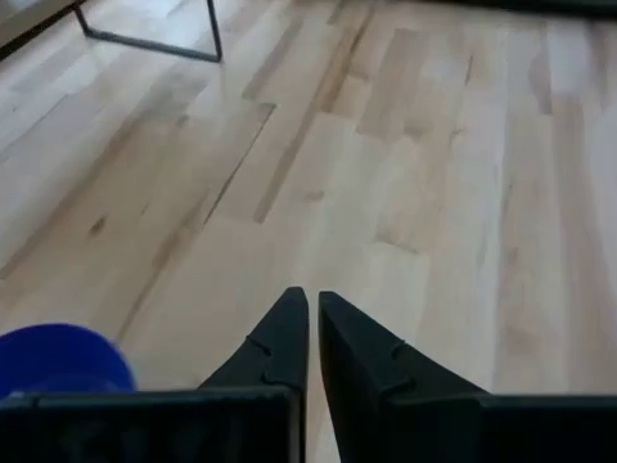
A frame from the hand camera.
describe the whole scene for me a dark two-fingered gripper points out over a pale wooden surface with planks in mixed light and brown tones. a round blue container sits partly in view at the lower left, and a thin dark metal frame shows at the upper left. a dark strip runs along the top right edge.
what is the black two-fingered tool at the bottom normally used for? gripping and picking up things
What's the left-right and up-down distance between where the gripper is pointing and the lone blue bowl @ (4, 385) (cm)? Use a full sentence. Getting the TCP in line with the lone blue bowl @ (4, 385) takes 17.0 cm to the left and 10.8 cm down.
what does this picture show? it shows a robot gripper over a light wood surface, with a blue container partly visible beside it.
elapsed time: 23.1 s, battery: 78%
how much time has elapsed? 23.1 seconds have elapsed.
